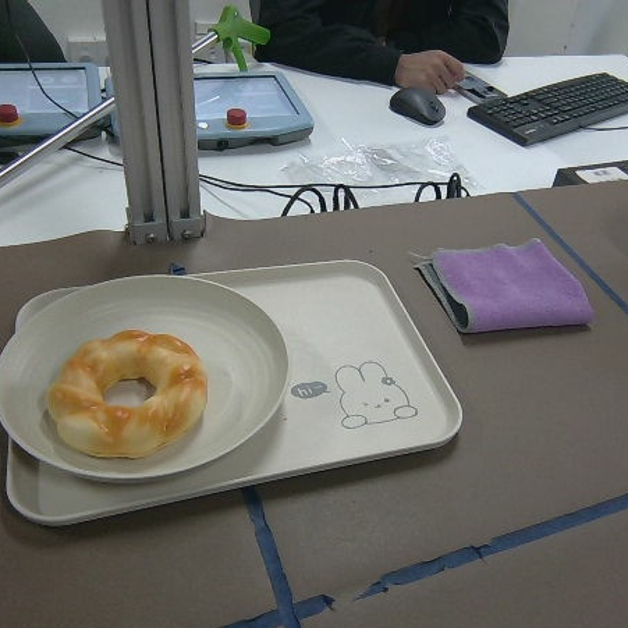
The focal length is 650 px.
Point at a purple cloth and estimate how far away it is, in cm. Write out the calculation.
Position in the image: (500, 286)
Edge pixels: (435, 291), (577, 279)
Size in pixels = √((577 − 435)² + (291 − 279)²) = 143 px
Physical size ≈ 13.5 cm
Depth = focal length × physical size ÷ size in pixels = 650 × 13.5 ÷ 143 = 61.4 cm
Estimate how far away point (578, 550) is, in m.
0.421
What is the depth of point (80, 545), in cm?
38.2
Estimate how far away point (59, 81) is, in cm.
101.4
